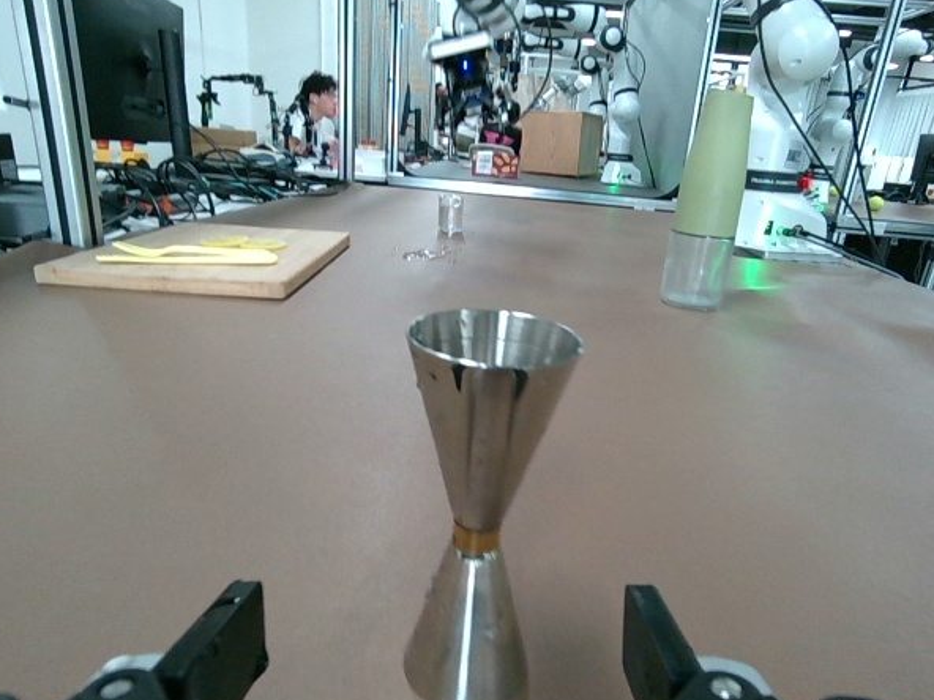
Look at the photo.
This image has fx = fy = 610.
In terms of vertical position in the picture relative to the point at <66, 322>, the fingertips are further down.
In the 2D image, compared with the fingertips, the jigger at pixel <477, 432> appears higher.
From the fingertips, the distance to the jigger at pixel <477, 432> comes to 45mm.
